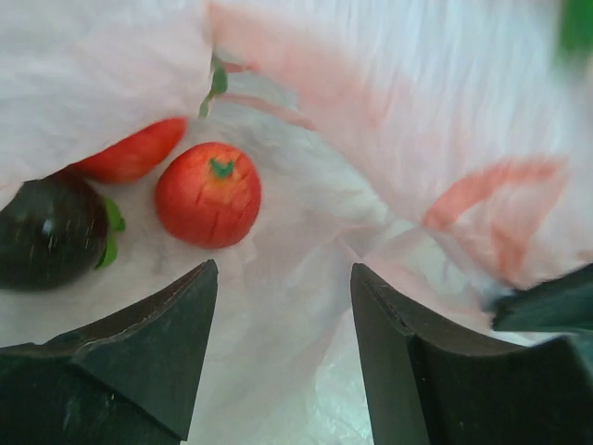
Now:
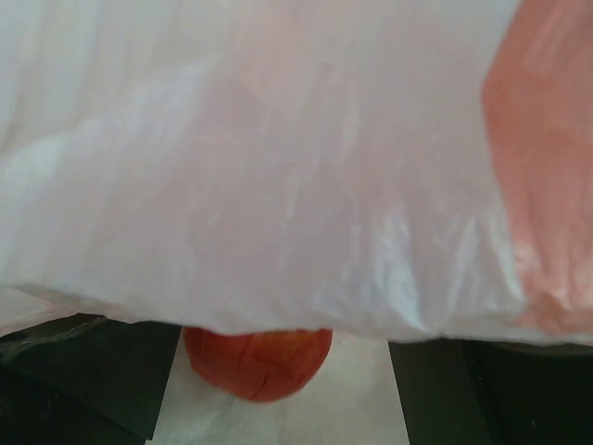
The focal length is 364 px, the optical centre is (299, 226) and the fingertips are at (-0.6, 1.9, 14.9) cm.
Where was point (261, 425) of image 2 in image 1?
[229, 263]
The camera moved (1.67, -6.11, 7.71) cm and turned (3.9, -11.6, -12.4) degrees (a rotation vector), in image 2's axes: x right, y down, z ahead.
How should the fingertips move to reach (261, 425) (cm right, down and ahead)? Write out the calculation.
Match in image 1: (229, 263)
Lens distortion: small
With the camera's turn undone = (229, 263) rotated by (-3.9, 11.6, 12.4) degrees = (294, 279)
Parallax in y = 279 - 425 = -146 px
Pixels from centre = 279 - 226 = 53 px
Depth = (focal length * move down - pixels from centre * move ahead) / parallax = (364 * (-6.11) - 53 * 7.71) / (-146) = (-2224.04 - 408.63) / (-146) = -2632.67 / (-146) = 18.0 cm
Right of the camera = (x - centre x) * depth / focal length = (261 - 299) * 18.0 / 364 = -1.9 cm
Down from the camera = (y - centre y) * depth / focal length = (425 - 226) * 18.0 / 364 = 9.8 cm
Offset = (right, down, depth) - fingertips = (-1.9, 9.8, 18.0) - (-0.6, 1.9, 14.9) = (-1.3, 7.9, 3.1) cm
Between the fingers? no
